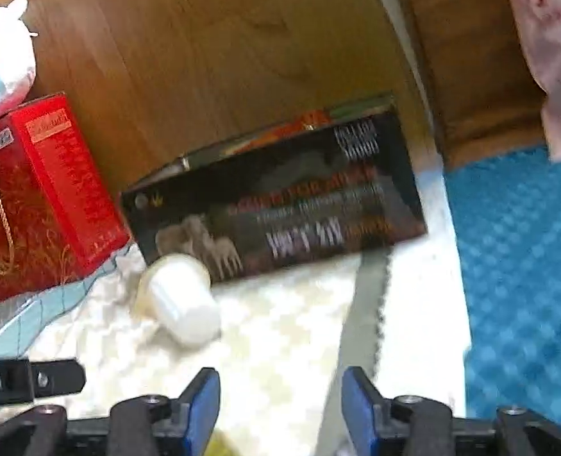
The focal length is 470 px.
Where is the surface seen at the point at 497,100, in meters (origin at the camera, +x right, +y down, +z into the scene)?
(0.201, -0.122, 0.404)

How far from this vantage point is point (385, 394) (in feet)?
0.581

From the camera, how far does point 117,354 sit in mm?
290

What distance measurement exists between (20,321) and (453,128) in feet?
1.497

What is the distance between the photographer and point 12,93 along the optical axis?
0.446 m

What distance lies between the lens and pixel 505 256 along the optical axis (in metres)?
0.230

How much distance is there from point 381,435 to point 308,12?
0.409 metres

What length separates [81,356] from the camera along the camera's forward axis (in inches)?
11.95

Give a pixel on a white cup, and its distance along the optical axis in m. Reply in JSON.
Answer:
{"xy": [183, 299], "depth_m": 0.264}

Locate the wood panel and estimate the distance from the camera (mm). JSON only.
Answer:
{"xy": [163, 1], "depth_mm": 440}

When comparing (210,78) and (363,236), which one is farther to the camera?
(210,78)

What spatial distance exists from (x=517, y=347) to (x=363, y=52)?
0.341 m

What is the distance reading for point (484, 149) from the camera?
392mm

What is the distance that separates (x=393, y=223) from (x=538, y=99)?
22.6 centimetres

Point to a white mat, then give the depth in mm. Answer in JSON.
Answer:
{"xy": [279, 328], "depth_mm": 254}

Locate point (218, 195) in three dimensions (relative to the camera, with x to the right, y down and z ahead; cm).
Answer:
(-4.1, -2.2, 31.6)

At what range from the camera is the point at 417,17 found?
0.397 meters

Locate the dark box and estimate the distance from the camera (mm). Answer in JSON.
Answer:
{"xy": [285, 219], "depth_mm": 311}

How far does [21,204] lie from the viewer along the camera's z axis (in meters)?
0.466

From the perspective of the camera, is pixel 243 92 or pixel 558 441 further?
pixel 243 92

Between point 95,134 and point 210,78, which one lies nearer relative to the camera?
point 210,78
